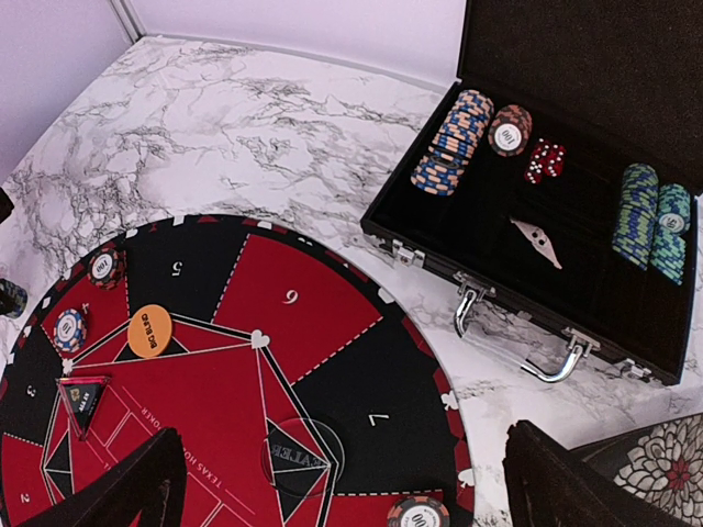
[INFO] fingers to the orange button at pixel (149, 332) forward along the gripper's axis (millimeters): 183
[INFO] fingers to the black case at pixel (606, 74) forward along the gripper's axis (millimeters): 240
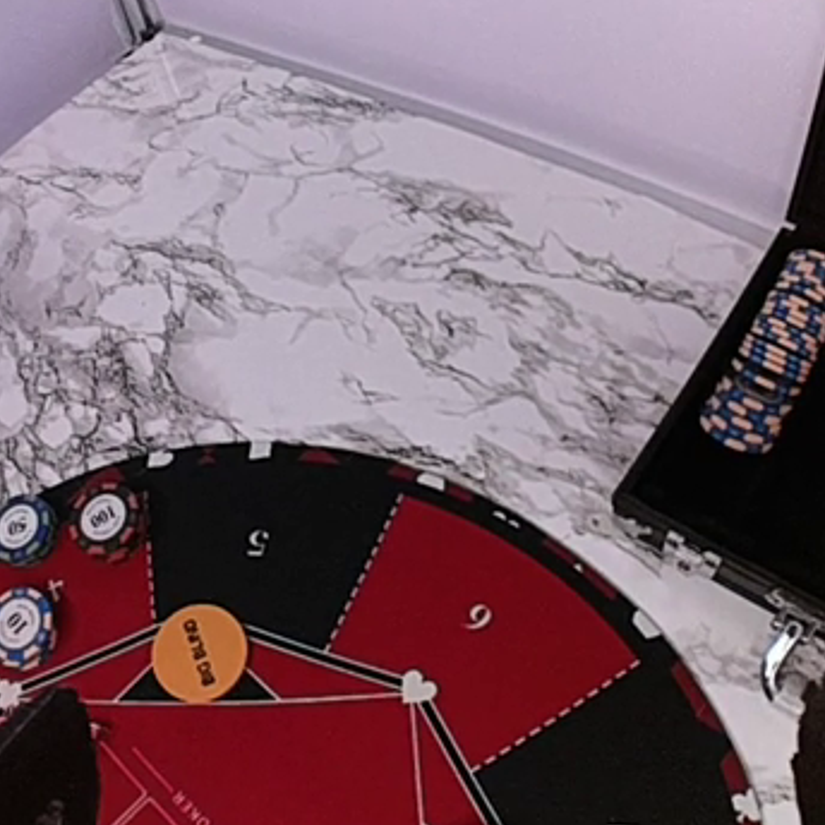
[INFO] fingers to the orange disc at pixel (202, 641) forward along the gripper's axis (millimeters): 199
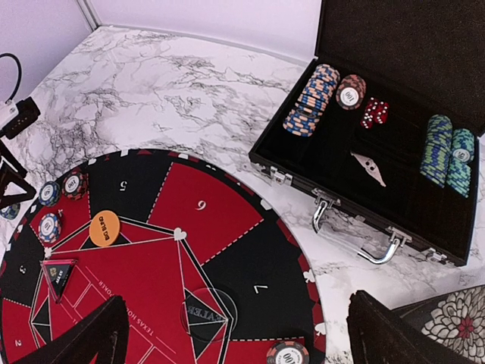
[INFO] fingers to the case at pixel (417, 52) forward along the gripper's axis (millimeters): 246
